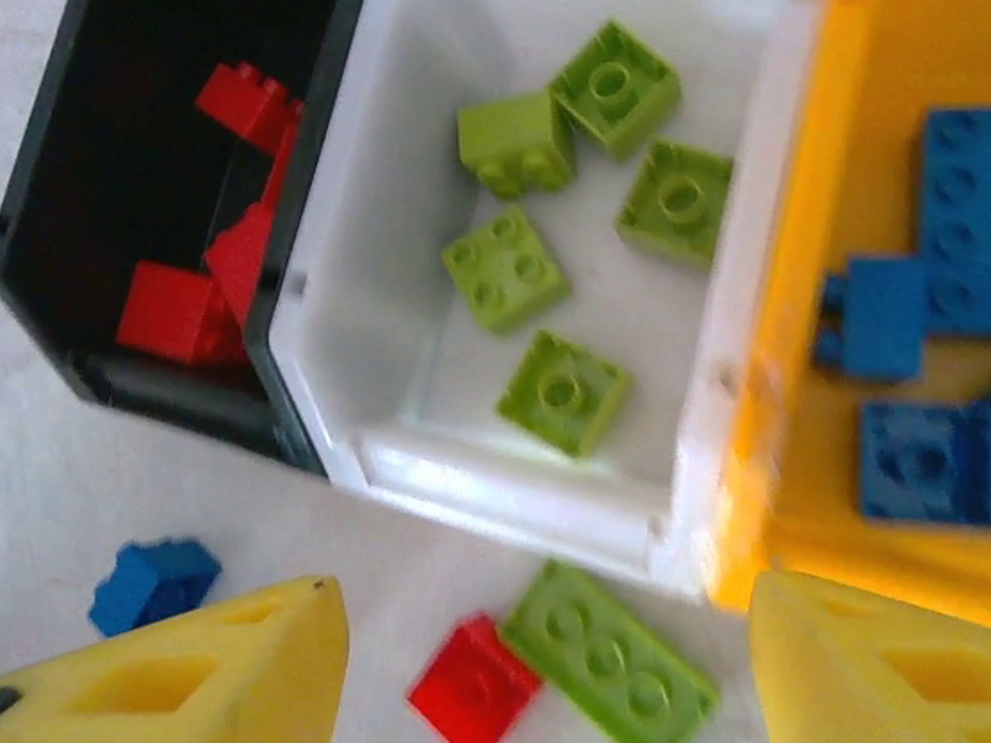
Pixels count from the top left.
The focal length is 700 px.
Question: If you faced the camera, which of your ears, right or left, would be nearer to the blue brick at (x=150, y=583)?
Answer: right

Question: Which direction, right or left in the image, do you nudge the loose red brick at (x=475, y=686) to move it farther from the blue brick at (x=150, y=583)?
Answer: right

